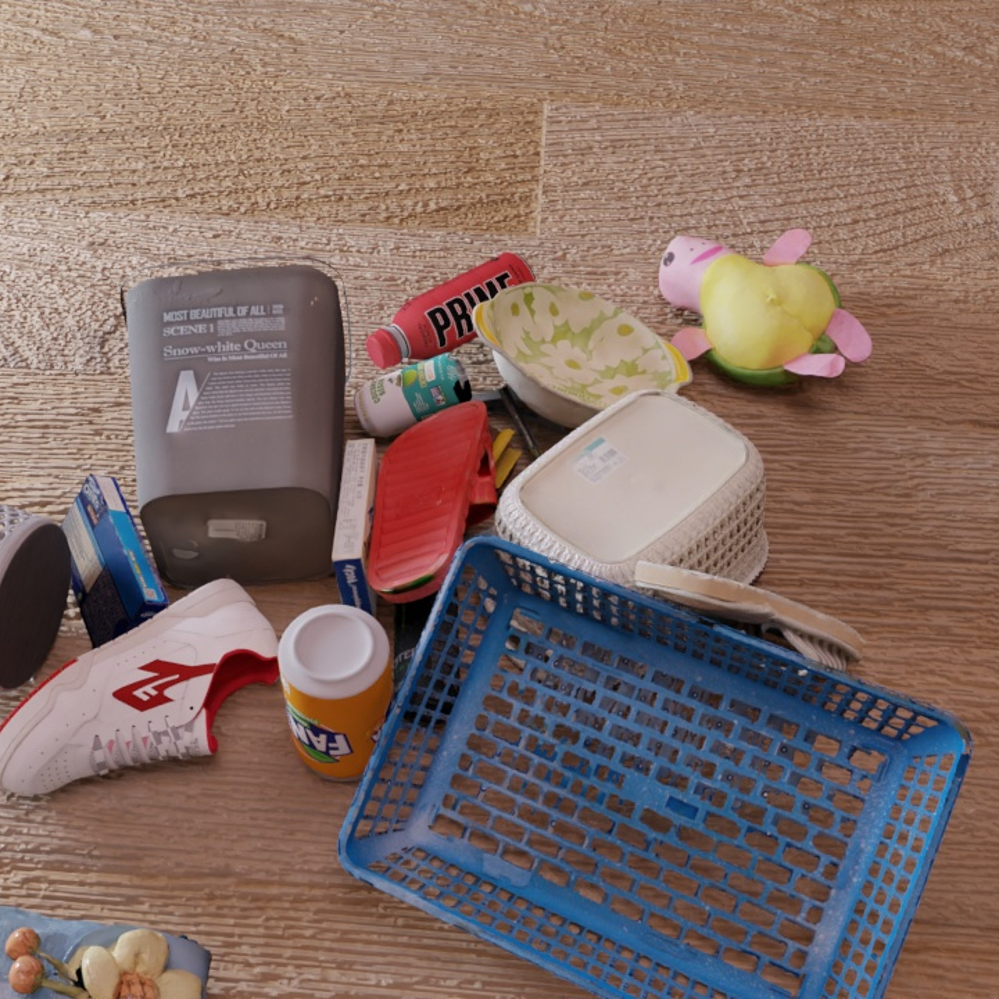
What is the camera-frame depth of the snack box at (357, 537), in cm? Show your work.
Opposite edges: (356, 439), (352, 606)
True size across the line of sight ≈ 14.0 cm
Size in pixels = √((356 − 352)² + (606 − 439)²) = 167 px
Focal length ≈ 1270 px
Depth = focal length × true size / size in pixels = 1270 × 14.0 / 167 = 106.5 cm
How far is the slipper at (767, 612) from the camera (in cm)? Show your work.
Opposite edges: (636, 563), (861, 654)
True size across the line of sight ≈ 18.0 cm
Size in pixels = √((861 − 636)² + (654 − 563)²) = 243 px
Depth = focal length × true size / size in pixels = 1270 × 18.0 / 243 = 94.1 cm
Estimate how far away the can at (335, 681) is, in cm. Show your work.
Opposite edges: (328, 604), (348, 779)
True size across the line of sight ≈ 13.1 cm
Size in pixels = √((348 − 328)² + (779 − 604)²) = 176 px
Depth = focal length × true size / size in pixels = 1270 × 13.1 / 176 = 94.5 cm
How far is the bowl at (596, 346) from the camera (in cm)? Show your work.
Opposite edges: (493, 360), (687, 361)
True size across the line of sight ≈ 18.1 cm
Size in pixels = √((687 − 493)² + (361 − 360)²) = 194 px
Depth = focal length × true size / size in pixels = 1270 × 18.1 / 194 = 118.5 cm
